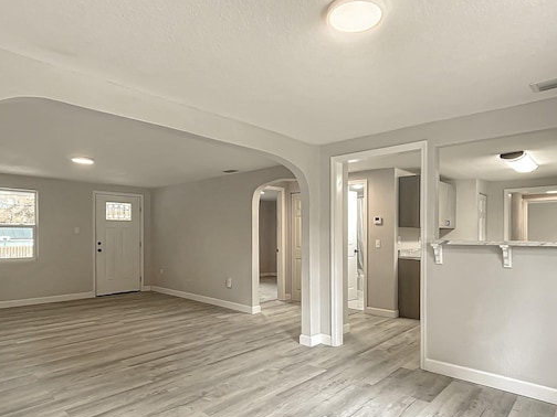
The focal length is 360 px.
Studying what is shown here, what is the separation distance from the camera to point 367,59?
2.10m

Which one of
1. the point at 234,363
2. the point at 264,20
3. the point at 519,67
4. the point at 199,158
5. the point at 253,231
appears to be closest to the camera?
the point at 264,20

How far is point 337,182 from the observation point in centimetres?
409

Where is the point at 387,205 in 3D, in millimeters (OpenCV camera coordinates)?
(1672, -33, 5496)

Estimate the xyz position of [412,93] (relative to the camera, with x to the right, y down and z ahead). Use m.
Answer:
(0.97, -0.83, 2.62)

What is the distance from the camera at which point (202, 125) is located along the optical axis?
2.95 meters

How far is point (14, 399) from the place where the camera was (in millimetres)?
2659

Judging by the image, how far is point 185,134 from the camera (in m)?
2.87

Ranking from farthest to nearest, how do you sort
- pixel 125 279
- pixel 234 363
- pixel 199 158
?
pixel 125 279 → pixel 199 158 → pixel 234 363

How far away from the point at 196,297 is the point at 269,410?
4595 millimetres

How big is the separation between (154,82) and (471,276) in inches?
116

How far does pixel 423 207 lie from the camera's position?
10.8 ft

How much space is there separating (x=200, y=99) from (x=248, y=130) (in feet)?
2.38

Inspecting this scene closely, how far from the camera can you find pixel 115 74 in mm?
2267

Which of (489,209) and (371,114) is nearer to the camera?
(371,114)

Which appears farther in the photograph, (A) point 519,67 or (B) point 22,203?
(B) point 22,203

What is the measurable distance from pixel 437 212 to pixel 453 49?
1.61m

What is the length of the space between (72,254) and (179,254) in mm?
2025

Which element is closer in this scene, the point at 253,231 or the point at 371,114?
the point at 371,114

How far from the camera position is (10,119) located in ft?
10.5

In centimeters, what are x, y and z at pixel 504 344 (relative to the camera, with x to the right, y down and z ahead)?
(183, 111, 285)

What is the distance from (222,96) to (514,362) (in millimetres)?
3079

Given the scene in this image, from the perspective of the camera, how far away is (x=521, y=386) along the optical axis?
274 centimetres
